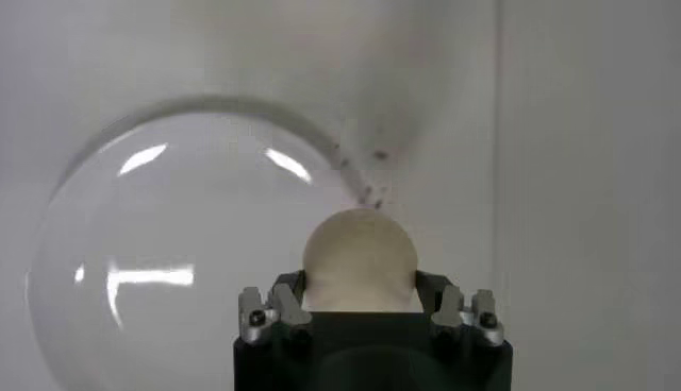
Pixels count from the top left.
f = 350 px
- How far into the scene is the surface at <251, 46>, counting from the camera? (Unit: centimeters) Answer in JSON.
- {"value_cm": 36.5}
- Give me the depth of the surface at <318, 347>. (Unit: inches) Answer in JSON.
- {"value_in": 5.6}
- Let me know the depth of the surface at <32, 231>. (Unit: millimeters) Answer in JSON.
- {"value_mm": 326}
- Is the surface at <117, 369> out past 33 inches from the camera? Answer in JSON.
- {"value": false}
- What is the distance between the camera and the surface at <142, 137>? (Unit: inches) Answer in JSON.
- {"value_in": 12.8}
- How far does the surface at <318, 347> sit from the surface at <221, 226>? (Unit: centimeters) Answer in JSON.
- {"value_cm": 24.9}
